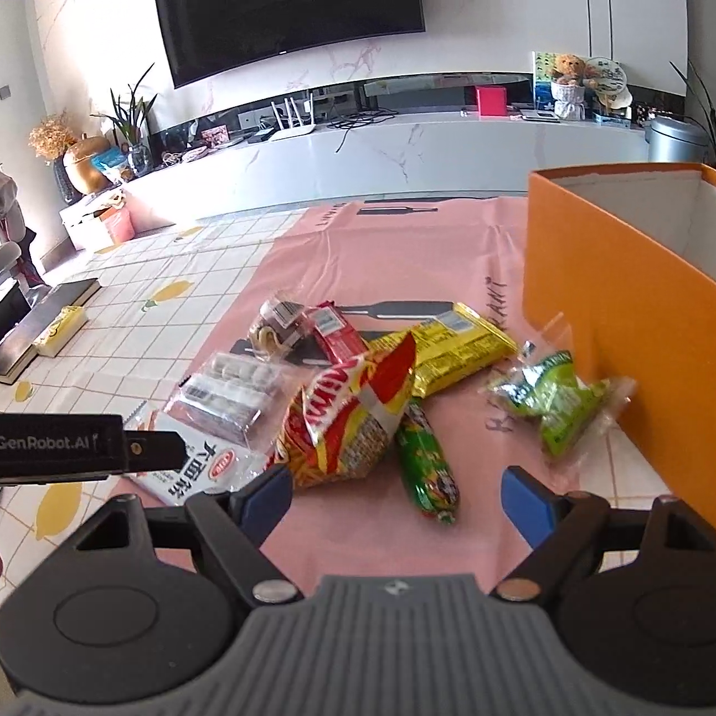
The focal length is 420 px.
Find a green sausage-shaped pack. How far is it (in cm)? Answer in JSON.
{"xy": [427, 465], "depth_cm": 20.7}
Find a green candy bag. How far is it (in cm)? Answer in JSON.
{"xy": [560, 399], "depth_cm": 20.3}
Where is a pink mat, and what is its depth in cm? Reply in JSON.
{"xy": [382, 261], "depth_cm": 39.9}
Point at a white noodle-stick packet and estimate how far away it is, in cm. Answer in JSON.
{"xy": [205, 471], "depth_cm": 23.1}
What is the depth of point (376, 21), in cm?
121.7
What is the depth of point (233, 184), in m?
1.669
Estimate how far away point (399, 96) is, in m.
1.593
